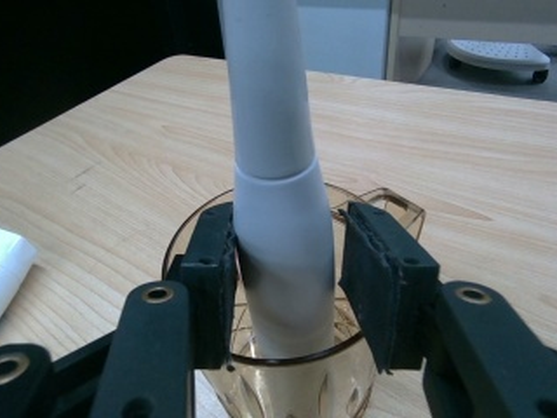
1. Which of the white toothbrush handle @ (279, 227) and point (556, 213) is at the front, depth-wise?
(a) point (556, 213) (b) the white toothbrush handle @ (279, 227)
b
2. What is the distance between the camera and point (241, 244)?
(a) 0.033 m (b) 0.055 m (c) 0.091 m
c
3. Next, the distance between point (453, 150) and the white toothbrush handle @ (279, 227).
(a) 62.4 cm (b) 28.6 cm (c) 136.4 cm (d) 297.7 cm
b
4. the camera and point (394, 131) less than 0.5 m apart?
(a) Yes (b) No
a
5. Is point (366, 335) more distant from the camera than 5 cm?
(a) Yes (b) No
a
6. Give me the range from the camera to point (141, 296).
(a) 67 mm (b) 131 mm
a
